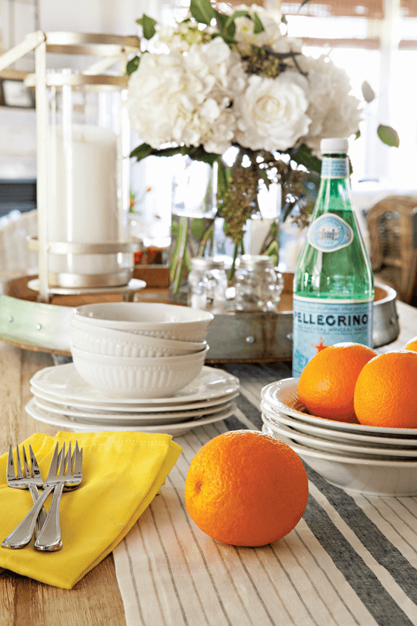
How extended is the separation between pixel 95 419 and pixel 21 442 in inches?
3.4

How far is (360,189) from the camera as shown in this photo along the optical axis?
292 inches

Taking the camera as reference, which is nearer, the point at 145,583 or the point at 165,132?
the point at 145,583

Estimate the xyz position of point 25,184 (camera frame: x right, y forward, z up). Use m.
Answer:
(-1.63, 5.68, 1.14)

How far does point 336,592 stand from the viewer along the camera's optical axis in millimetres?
414

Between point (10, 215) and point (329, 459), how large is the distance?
5434mm

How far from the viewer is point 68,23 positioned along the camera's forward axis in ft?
18.3

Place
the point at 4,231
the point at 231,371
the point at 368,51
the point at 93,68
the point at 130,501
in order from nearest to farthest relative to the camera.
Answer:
the point at 130,501
the point at 231,371
the point at 93,68
the point at 4,231
the point at 368,51

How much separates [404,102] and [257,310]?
7.14m

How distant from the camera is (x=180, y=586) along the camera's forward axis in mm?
419

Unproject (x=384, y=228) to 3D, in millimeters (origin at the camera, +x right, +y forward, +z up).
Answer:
(859, 3115, 414)

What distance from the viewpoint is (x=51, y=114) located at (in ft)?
3.56

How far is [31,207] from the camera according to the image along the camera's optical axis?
19.0ft

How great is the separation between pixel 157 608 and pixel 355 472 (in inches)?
8.7

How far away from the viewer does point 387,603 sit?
404mm

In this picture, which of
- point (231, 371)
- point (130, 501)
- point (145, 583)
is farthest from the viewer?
point (231, 371)

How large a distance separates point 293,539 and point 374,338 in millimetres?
537

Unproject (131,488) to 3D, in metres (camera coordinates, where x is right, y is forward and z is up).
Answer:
(-0.06, 0.52, -0.14)

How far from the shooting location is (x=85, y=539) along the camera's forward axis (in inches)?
17.8

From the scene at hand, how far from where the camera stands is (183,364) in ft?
2.27

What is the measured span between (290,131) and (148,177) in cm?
527

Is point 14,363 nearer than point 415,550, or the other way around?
point 415,550
